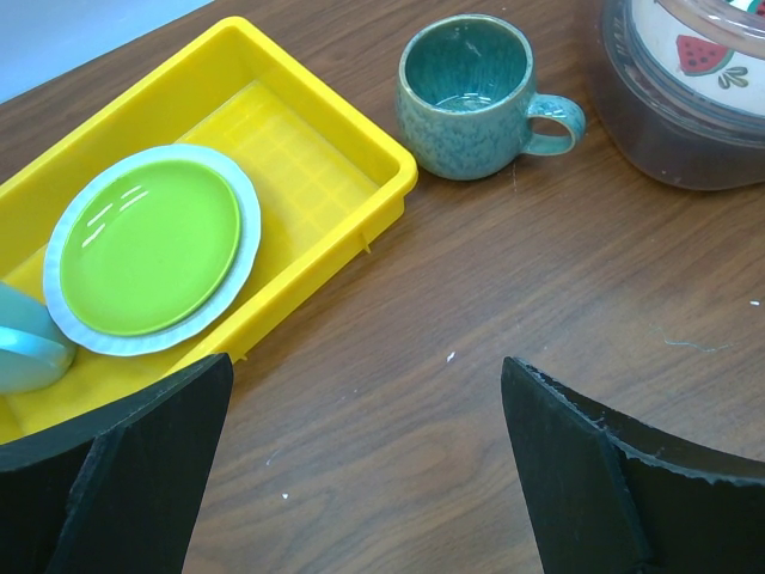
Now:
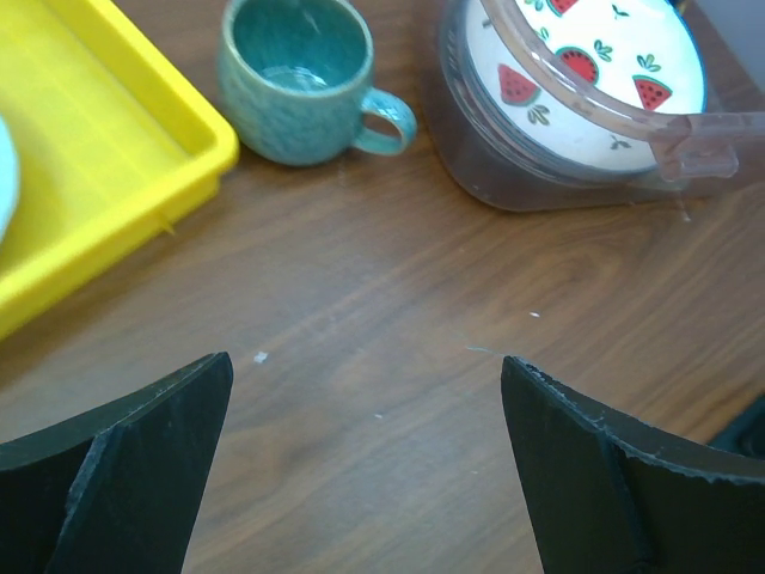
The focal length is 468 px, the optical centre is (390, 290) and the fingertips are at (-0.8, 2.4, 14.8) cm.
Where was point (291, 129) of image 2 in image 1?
[462, 146]
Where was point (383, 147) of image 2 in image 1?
[553, 148]
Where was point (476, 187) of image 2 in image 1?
[663, 171]
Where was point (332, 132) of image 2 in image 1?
[501, 142]
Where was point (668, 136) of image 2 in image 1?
out of view
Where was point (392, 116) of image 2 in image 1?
[558, 115]
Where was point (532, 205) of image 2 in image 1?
[736, 180]
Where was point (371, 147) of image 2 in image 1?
[540, 150]
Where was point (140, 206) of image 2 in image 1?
[343, 232]
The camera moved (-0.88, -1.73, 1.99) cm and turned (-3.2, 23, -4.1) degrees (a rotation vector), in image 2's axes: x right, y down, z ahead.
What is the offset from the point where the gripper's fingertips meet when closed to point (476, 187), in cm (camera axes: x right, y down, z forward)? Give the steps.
In image 1: (663, 171)
Lens distortion: small, but the point shifts too little to triangulate reliably
Depth by eye ≈ 36.8 cm
Right of the camera = (x - centre x) · depth / focal length = (476 - 390) · 36.8 / 468 = 6.8 cm
Down from the camera = (y - centre y) · depth / focal length = (187 - 290) · 36.8 / 468 = -8.1 cm
Offset = (right, down, depth) - fingertips = (6.8, -8.1, 36.8) - (-0.8, 2.4, 14.8) = (7.6, -10.5, 22.0) cm
Between the fingers? no
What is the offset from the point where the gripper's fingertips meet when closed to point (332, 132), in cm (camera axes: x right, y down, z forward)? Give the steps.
In image 1: (501, 142)
Lens distortion: small
Corrected for the turn = (501, 142) rotated by (3.2, -23, 4.1) degrees = (322, 117)
Parallax in y = 117 - 132 = -15 px
Pixels from centre = 117 - 290 = -173 px
Depth = (focal length · move down - pixels from centre · move ahead) / parallax = (468 · (-1.73) - (-173) · 1.99) / (-15) = (-809.64 - (-344.27)) / (-15) = -465.37 / (-15) = 31.0 cm
Right of the camera = (x - centre x) · depth / focal length = (332 - 390) · 31.0 / 468 = -3.8 cm
Down from the camera = (y - centre y) · depth / focal length = (132 - 290) · 31.0 / 468 = -10.5 cm
Offset = (right, down, depth) - fingertips = (-3.8, -10.5, 31.0) - (-0.8, 2.4, 14.8) = (-3.0, -12.9, 16.2) cm
Between the fingers? no
